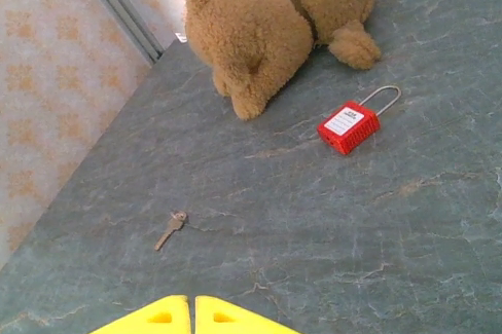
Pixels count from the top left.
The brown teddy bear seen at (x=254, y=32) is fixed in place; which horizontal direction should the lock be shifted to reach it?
left

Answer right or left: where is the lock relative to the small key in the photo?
right

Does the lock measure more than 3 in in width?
no

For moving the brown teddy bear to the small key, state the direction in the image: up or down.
down

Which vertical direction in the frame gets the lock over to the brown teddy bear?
up

